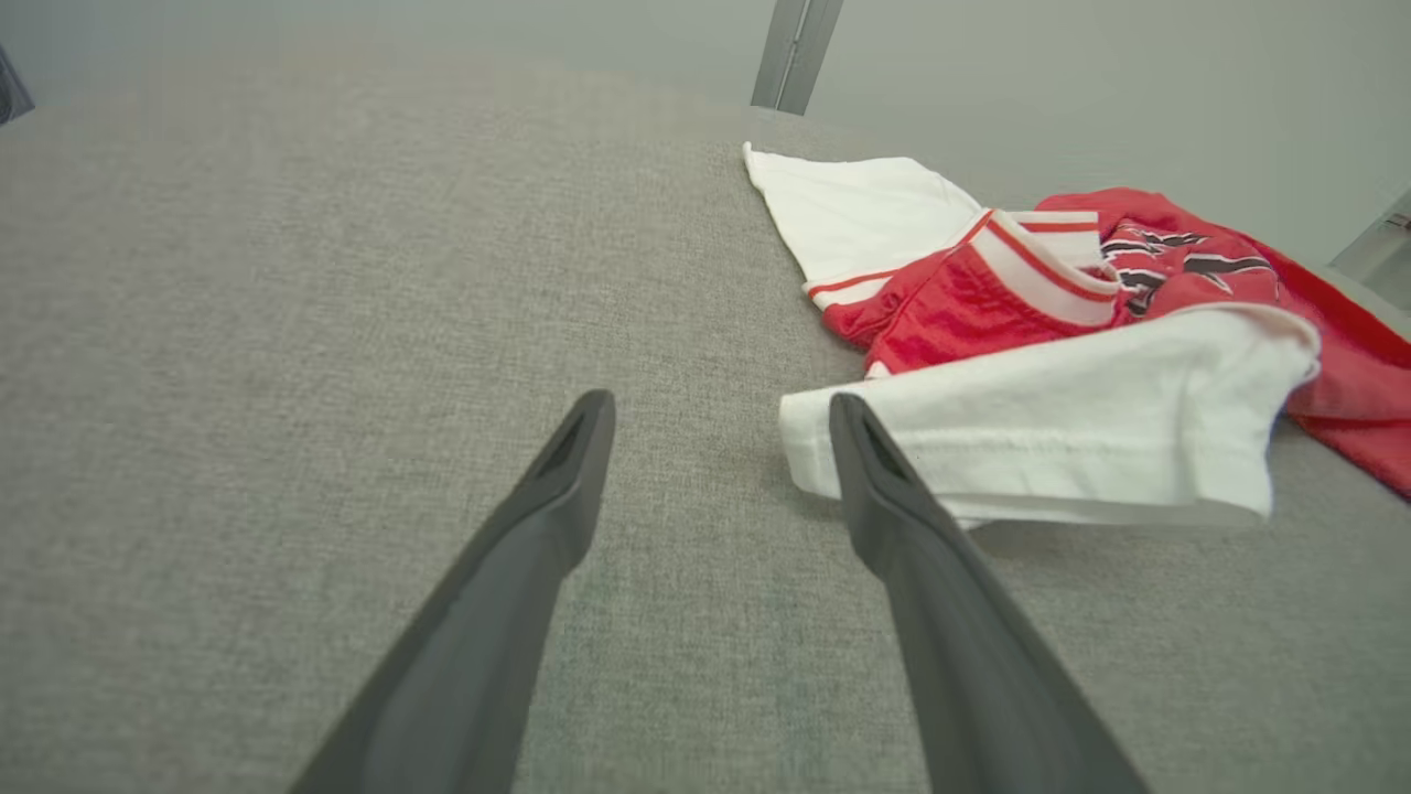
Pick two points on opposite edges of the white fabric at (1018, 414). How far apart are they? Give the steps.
Physical size: about 12.8 cm
Endpoints: (780, 415), (1275, 413)
Apparent size = sqrt((1275 - 780)^2 + (415 - 413)^2) = 495 px
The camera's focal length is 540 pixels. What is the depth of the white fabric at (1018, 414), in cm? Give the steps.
Depth = focal length * physical size / apparent size = 540 * 12.8 / 495 = 14.0 cm
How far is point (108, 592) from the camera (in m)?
0.112
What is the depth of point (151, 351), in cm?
14.8
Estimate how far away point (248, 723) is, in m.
0.106
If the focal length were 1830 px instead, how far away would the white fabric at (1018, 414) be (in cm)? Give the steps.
Depth = focal length * physical size / apparent size = 1830 * 12.8 / 495 = 47.3 cm
